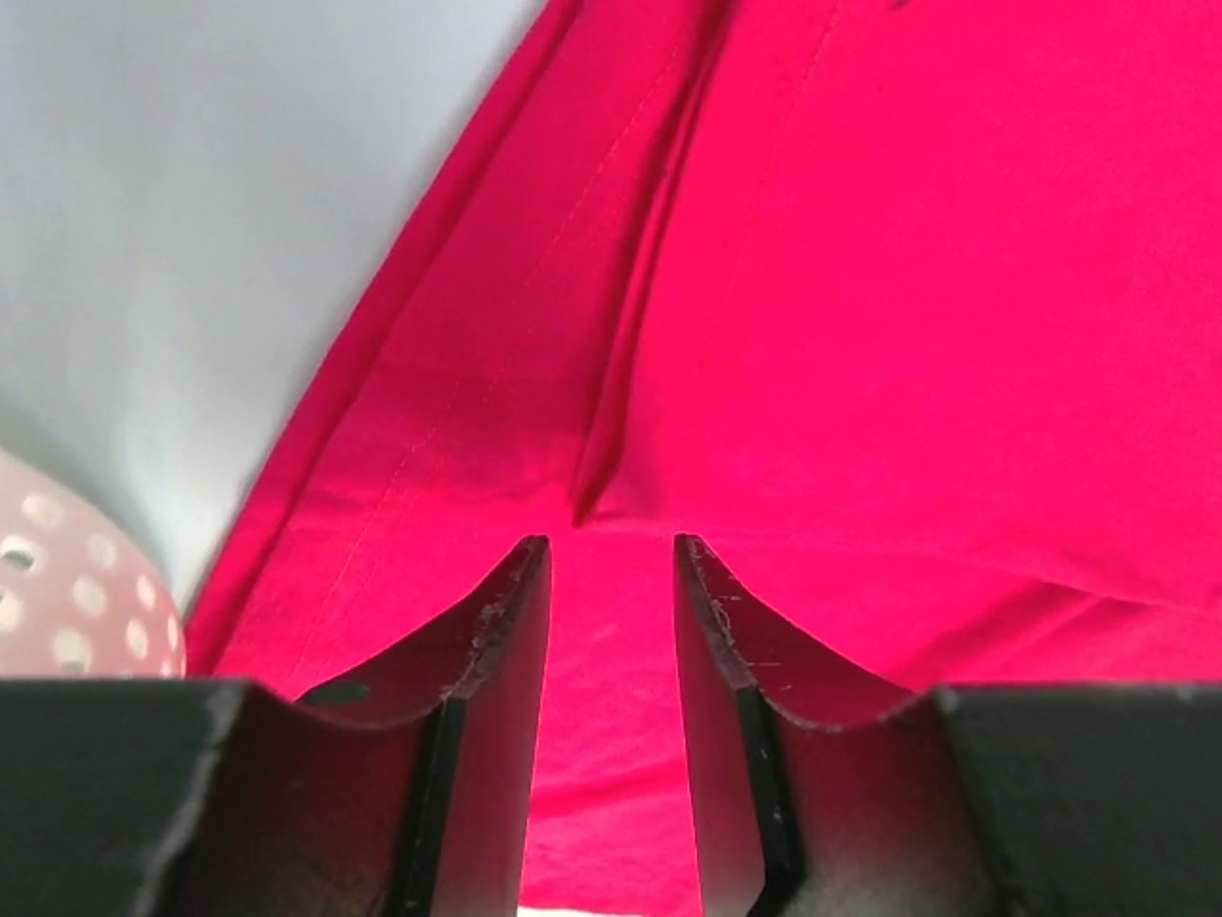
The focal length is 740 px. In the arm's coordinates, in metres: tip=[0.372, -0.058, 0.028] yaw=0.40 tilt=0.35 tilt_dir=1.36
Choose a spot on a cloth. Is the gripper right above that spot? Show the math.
Cloth: at (833, 287)
Spot straight below the gripper: (588, 499)
Offset right in the picture ≈ 0.050 m
Offset up in the picture ≈ 0.044 m
Picture right, in the arm's axes = (cos(yaw), sin(yaw)) = (cos(0.40), sin(0.40)) = (0.921, 0.389)
Picture up, in the arm's axes = (-sin(yaw), cos(yaw)) = (-0.389, 0.921)
Move = offset right · picture right + offset up · picture up = 0.050 · (0.921, 0.389) + 0.044 · (-0.389, 0.921) = (0.029, 0.060) m
Target = tip + move = (0.372, -0.058) + (0.029, 0.060) = (0.401, 0.002) m
Distance to move = √(0.029² + 0.060²) = 0.067 m
Lined up (within 0.02 m)? 0.067 ≥ 0.02, so no
